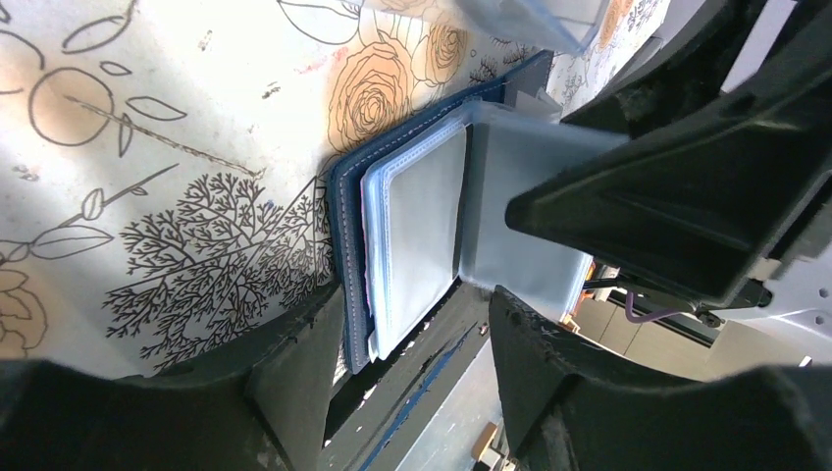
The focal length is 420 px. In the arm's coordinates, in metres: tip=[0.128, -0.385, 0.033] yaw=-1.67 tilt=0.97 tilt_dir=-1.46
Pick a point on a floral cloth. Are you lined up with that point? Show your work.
Floral cloth: pixel (185, 105)
Going straight down, the gripper lands at: (379, 276)
Offset right in the image ≈ -0.043 m
Offset up in the image ≈ 0.077 m
Image right, in the arm's axes = (cos(yaw), sin(yaw)) = (cos(-1.67), sin(-1.67)) = (-0.099, -0.995)
Image up, in the arm's axes = (-sin(yaw), cos(yaw)) = (0.995, -0.099)
Move = offset right · image right + offset up · image up = -0.043 · (-0.099, -0.995) + 0.077 · (0.995, -0.099) = (0.081, 0.035) m
Goal = tip + move = (0.128, -0.385) + (0.081, 0.035) = (0.209, -0.350) m
Length of the move = √(0.081² + 0.035²) = 0.088 m
Lined up (within 0.02 m)? 0.088 ≥ 0.02, so no
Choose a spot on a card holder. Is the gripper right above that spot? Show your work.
Card holder: pixel (490, 147)
Going straight down, the gripper lands at: (379, 276)
Offset right in the image ≈ 0.065 m
Offset up in the image ≈ 0.028 m
Image right, in the arm's axes = (cos(yaw), sin(yaw)) = (cos(-1.67), sin(-1.67)) = (-0.099, -0.995)
Image up, in the arm's axes = (-sin(yaw), cos(yaw)) = (0.995, -0.099)
Move = offset right · image right + offset up · image up = 0.065 · (-0.099, -0.995) + 0.028 · (0.995, -0.099) = (0.021, -0.067) m
Goal = tip + move = (0.128, -0.385) + (0.021, -0.067) = (0.149, -0.452) m
Length of the move = √(0.021² + (-0.067)²) = 0.070 m
Lined up (within 0.02 m)? 0.070 ≥ 0.02, so no
